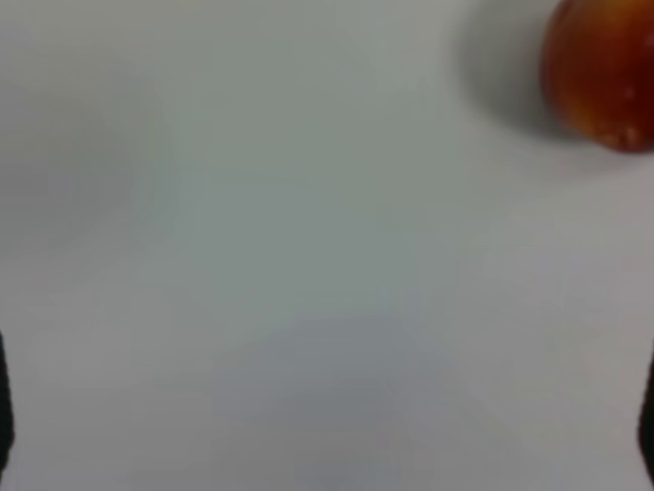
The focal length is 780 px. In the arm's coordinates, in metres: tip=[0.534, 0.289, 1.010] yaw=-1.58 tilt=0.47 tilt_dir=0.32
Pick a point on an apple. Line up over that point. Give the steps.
Apple: pixel (623, 46)
Going straight down, the gripper lands at: (394, 269)
Error right in the image: about 0.087 m
Error up in the image: about 0.085 m
Image right, in the arm's axes = (cos(yaw), sin(yaw)) = (cos(-1.58), sin(-1.58)) = (-0.009, -1.000)
Image up, in the arm's axes = (-sin(yaw), cos(yaw)) = (1.000, -0.009)
Move = error right * image right + error up * image up = 0.087 * (-0.009, -1.000) + 0.085 * (1.000, -0.009) = (0.084, -0.088) m
New position = tip + move = (0.534, 0.289) + (0.084, -0.088) = (0.618, 0.201) m
Length of the move = sqrt(0.084^2 + (-0.088)^2) = 0.122 m
Lined up before the move (within 0.02 m)? 0.122 >= 0.02, so no
